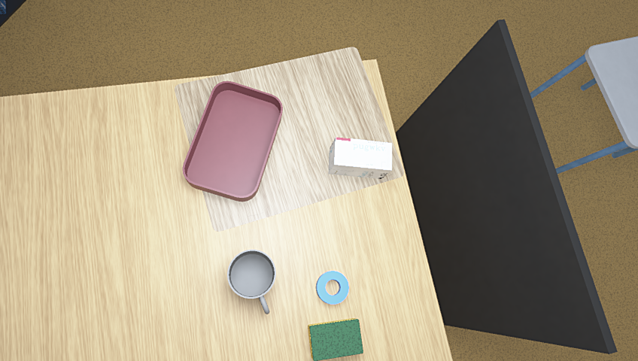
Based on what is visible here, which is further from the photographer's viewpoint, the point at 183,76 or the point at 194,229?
the point at 183,76

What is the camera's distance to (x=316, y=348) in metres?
0.808

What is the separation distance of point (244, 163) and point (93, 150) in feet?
1.027

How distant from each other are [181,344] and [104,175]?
1.243 ft

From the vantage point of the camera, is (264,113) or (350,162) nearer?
(350,162)

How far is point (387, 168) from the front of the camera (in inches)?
34.85

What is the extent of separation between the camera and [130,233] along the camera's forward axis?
844 mm

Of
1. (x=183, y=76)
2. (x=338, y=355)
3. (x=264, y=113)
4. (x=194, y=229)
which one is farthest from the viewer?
(x=183, y=76)

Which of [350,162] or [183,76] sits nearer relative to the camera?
[350,162]

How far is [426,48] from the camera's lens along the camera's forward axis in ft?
6.822

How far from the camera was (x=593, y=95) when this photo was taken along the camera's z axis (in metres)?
2.165

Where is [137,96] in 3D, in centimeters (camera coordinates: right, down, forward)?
(-40.1, -18.5, 91.9)

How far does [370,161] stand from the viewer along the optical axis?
883 millimetres

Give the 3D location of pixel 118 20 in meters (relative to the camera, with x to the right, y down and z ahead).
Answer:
(-0.898, -0.716, 1.864)

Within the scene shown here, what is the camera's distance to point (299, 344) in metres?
0.839

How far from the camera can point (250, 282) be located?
0.851m

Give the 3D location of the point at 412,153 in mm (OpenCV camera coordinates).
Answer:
(352, -103, 1565)

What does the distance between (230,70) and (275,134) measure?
108.4cm

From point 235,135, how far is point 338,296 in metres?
0.413

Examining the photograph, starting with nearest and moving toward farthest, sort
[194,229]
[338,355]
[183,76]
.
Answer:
[338,355]
[194,229]
[183,76]

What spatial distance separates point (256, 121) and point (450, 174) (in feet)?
2.235

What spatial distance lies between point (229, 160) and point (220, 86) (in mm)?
168

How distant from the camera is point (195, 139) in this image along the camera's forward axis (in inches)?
34.47
